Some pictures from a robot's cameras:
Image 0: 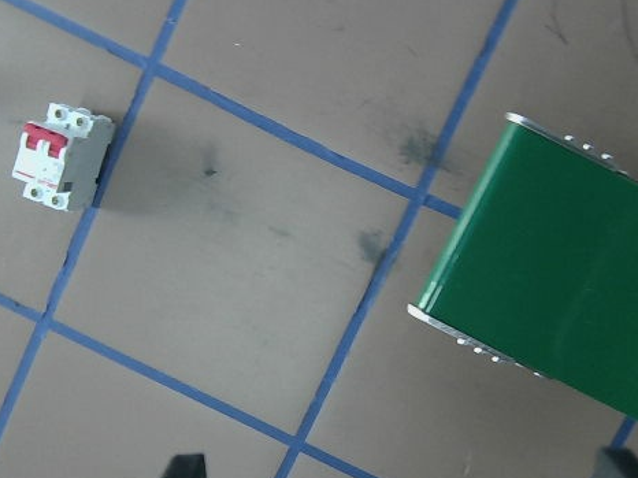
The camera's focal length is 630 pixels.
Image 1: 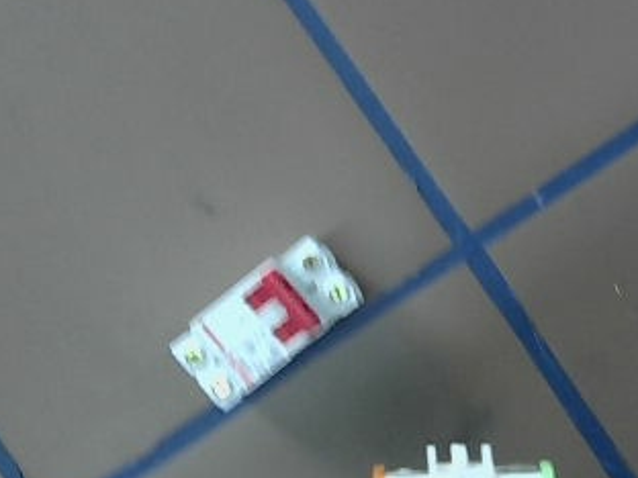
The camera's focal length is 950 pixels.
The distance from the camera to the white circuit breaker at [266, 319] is 37.8 centimeters.
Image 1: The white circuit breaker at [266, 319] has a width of 3.8 centimeters.
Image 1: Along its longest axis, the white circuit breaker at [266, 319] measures 8.0 centimeters.
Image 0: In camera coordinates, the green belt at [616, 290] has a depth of 45.3 centimeters.
